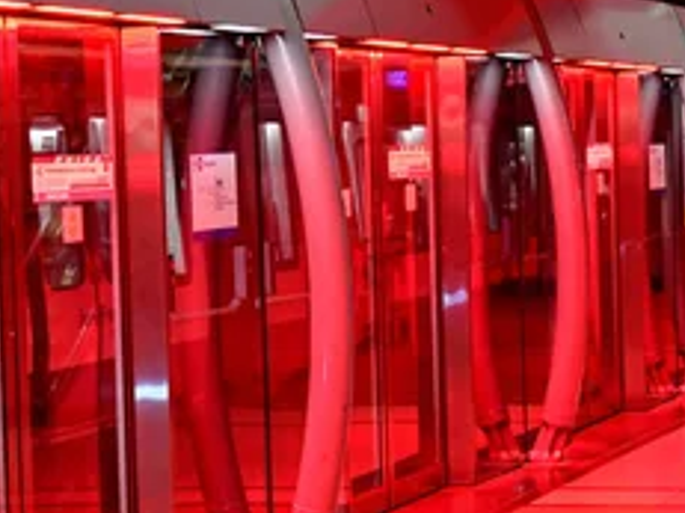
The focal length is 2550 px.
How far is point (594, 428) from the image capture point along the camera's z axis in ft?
47.0

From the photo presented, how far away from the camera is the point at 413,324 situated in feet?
38.8

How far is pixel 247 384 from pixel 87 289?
1271 mm

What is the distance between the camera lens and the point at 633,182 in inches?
611

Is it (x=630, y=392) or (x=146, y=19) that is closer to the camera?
(x=146, y=19)

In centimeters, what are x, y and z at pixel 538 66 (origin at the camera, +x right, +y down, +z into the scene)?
(98, -95, 1282)

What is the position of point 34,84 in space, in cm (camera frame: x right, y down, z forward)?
(-97, -54, 795)

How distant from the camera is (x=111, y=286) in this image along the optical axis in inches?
335

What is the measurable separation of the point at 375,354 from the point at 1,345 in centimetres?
375

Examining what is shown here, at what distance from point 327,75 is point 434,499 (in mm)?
2351

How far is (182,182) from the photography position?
29.4 feet

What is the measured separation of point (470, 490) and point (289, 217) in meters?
2.38

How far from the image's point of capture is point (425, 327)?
1193 cm

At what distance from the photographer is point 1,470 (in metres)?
7.85

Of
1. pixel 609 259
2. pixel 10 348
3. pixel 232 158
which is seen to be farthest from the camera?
pixel 609 259

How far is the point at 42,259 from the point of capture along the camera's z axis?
26.5 feet

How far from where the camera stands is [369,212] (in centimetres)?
1125

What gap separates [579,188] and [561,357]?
2.81 ft

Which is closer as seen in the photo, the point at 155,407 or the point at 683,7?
the point at 155,407

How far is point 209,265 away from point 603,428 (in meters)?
5.58

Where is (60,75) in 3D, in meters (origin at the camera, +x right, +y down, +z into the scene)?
(-0.90, -0.58, 8.12)

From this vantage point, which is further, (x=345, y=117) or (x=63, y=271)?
(x=345, y=117)

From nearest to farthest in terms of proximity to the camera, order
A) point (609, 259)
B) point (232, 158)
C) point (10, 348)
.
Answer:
1. point (10, 348)
2. point (232, 158)
3. point (609, 259)
